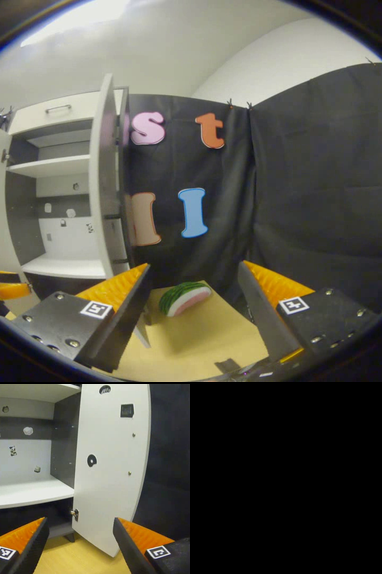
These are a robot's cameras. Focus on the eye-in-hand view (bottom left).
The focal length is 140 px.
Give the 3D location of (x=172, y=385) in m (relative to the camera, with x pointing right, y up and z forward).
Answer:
(0.832, 0.998, 0.843)

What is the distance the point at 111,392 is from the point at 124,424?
0.391 feet

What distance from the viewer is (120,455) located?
0.301 meters

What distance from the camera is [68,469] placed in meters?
0.509

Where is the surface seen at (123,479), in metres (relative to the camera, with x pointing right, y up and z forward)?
(0.065, -0.002, 0.305)

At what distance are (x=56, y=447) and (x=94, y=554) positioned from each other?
59.1cm

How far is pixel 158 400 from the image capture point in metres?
0.918

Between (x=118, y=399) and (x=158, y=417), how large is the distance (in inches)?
36.02

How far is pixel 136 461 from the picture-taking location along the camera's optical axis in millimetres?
272

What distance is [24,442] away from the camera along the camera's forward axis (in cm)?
52.8

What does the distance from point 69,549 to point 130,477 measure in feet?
1.628

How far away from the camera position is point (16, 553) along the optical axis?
2.73 inches

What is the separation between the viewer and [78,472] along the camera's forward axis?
432 mm

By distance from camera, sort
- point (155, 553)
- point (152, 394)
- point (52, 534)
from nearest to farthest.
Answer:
point (155, 553)
point (52, 534)
point (152, 394)

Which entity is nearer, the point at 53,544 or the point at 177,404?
the point at 53,544

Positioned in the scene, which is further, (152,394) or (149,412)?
(152,394)

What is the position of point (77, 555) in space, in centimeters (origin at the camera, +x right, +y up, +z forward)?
(-6.7, -39.7, 51.4)

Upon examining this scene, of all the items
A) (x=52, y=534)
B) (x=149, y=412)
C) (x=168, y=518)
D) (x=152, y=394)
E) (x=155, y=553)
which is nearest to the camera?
(x=155, y=553)

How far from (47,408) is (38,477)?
0.397 meters

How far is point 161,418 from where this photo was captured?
3.183 feet

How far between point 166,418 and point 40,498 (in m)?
1.256

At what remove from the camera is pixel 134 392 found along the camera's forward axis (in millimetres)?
235

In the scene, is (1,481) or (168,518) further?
(168,518)
